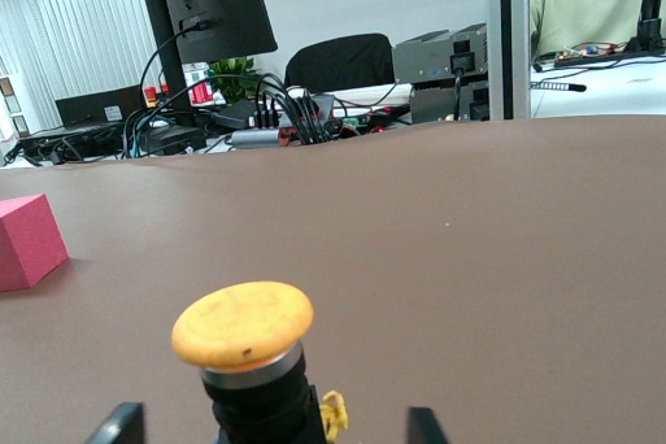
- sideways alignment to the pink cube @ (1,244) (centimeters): left: 22
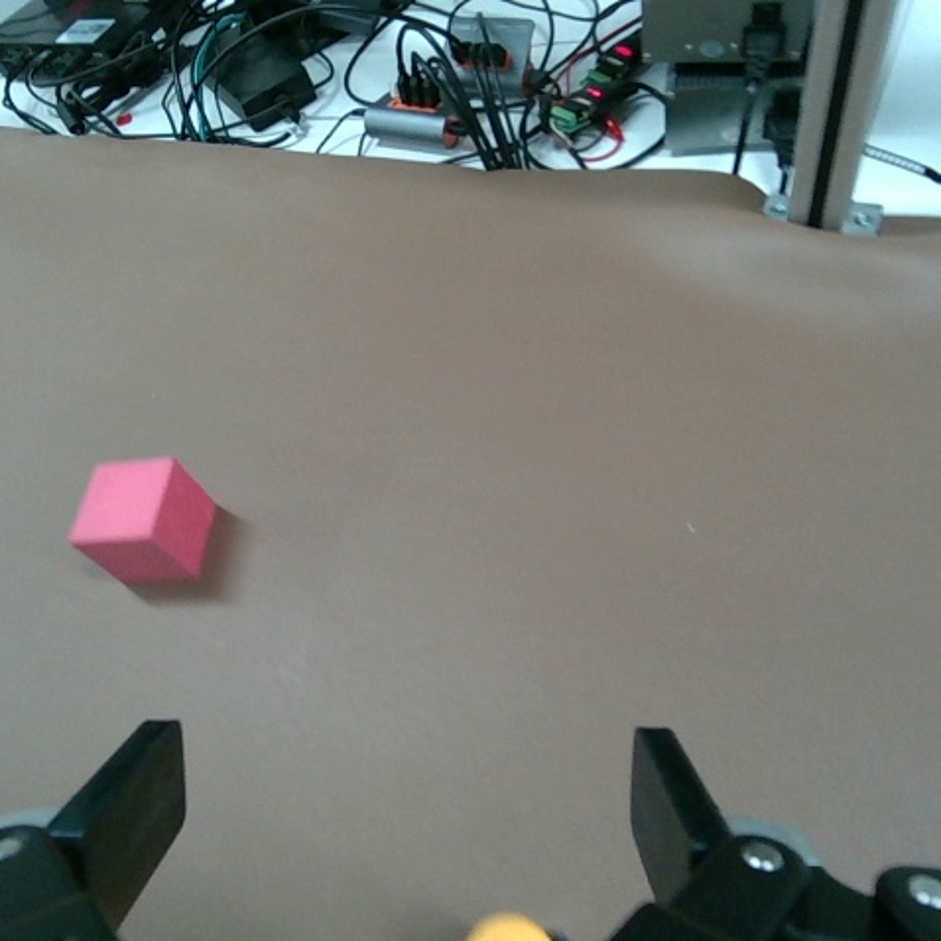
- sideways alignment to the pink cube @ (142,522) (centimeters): left: 18
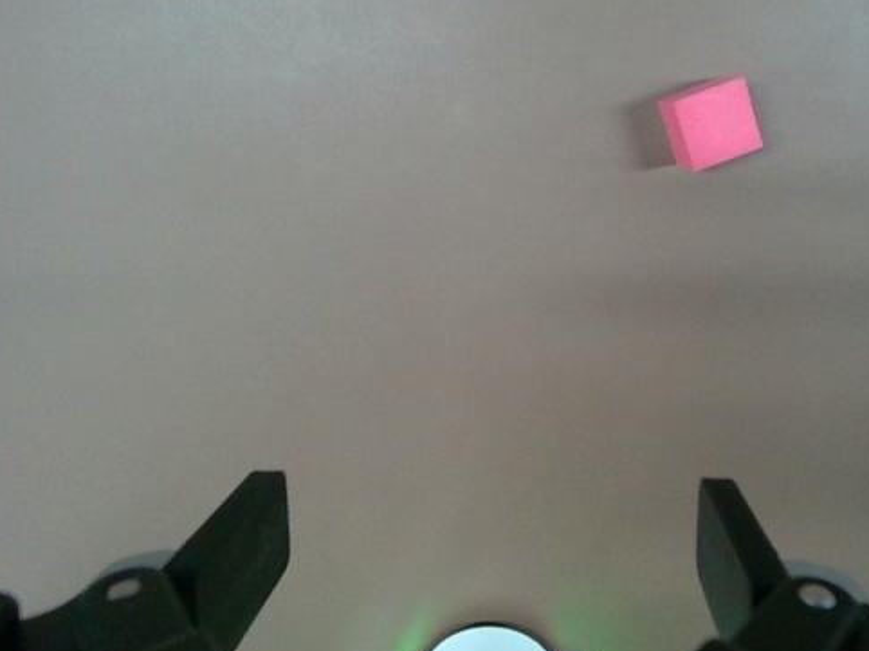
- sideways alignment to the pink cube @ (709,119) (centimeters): right: 15
